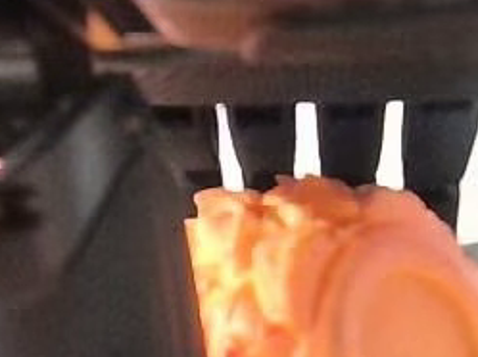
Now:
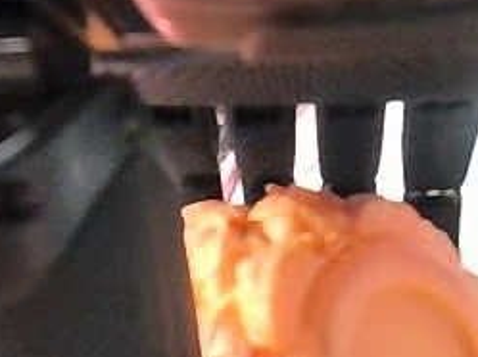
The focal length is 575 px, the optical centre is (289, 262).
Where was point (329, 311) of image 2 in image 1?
moved
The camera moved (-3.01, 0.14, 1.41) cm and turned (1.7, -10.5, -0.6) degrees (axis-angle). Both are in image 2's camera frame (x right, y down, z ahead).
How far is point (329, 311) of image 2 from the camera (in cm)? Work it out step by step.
Match in image 1: it moved, so can't triangulate
Depth ≈ 10.4 cm
